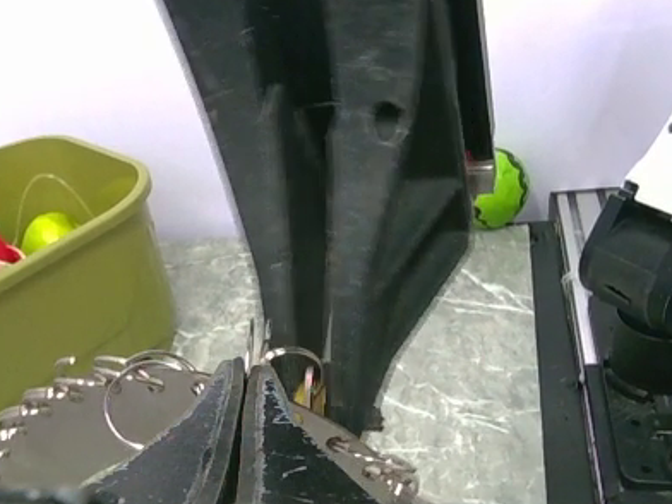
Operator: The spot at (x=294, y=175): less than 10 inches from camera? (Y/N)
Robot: Y
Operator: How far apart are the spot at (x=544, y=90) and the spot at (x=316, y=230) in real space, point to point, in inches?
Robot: 23.0
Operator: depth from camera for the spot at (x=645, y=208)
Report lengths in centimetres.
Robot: 43.4
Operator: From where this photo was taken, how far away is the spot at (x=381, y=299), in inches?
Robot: 6.5
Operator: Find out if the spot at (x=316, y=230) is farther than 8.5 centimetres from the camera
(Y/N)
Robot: Y
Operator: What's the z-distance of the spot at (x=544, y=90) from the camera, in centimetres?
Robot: 69.8
